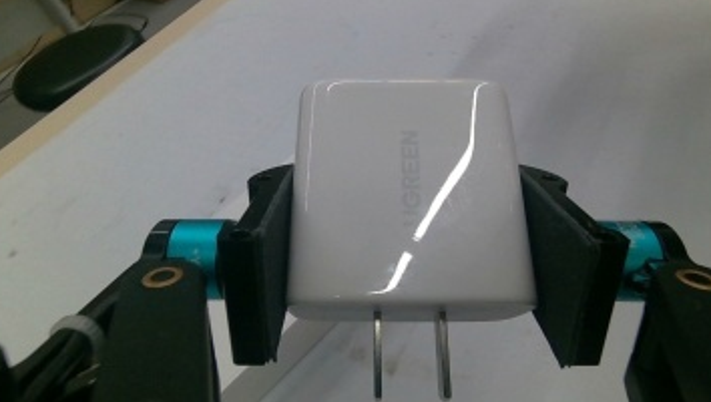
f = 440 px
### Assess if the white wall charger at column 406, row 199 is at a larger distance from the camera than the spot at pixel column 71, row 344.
Yes.

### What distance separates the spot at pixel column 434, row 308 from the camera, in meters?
Approx. 0.084 m.

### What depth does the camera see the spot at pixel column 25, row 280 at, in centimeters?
Approx. 28.3 cm.

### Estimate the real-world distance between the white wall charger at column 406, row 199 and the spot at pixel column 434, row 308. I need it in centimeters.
Approx. 2.2 cm.

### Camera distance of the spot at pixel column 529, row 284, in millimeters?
Approx. 84 mm.

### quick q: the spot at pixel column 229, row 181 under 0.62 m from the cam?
Yes.

